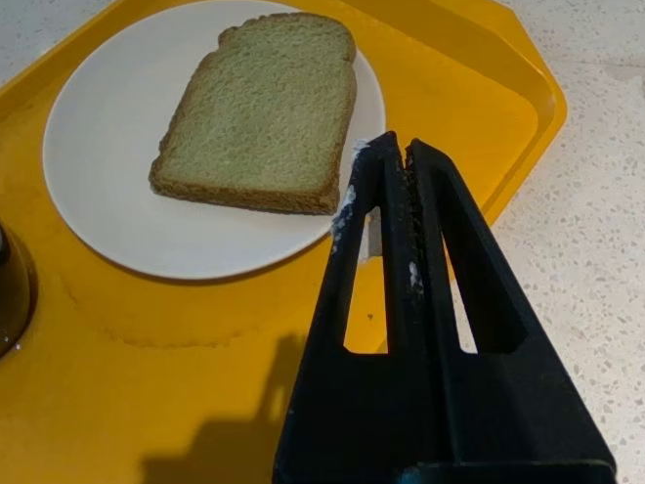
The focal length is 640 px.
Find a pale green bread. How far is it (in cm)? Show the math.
Position in the image: (249, 156)
Opposite edges: (183, 96), (348, 123)
Span in the image = sqrt((348 - 183)^2 + (123 - 96)^2) = 167 px
True span ≈ 10.0 cm
Depth = focal length * true span / span in the image = 640 * 10.0 / 167 = 38.3 cm
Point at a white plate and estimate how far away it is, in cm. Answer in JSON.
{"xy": [171, 238], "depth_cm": 34.7}
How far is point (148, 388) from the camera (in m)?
0.315
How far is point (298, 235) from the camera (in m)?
0.344
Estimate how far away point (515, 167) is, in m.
0.375
